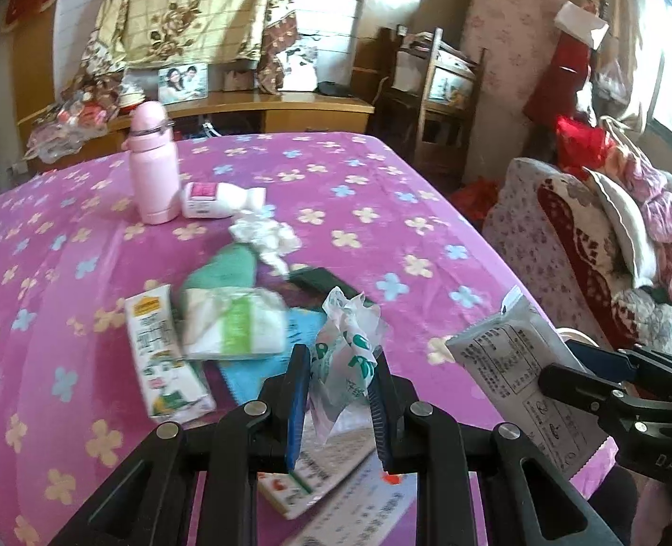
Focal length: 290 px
Taking depth into account, the point at (x=414, y=241) and the point at (x=171, y=101) are 138.3 cm apart.
Taking depth into account, the point at (x=243, y=347) and the point at (x=153, y=135) are 27.9 cm apart.
Taking depth into account, the point at (x=468, y=299) and the point at (x=337, y=204) are 23.7 cm apart.
The camera depth at the point at (x=547, y=412) is 11.0 cm.
Comparing how far the point at (x=153, y=135) and the point at (x=337, y=204) are from the camera, the farther is the point at (x=337, y=204).
Along the camera's viewing axis, the point at (x=414, y=241) is 39.8 cm out.
The depth of the point at (x=468, y=299) is 32.8 cm.
The point at (x=171, y=101) lies at roughly 107.5 cm from the camera.
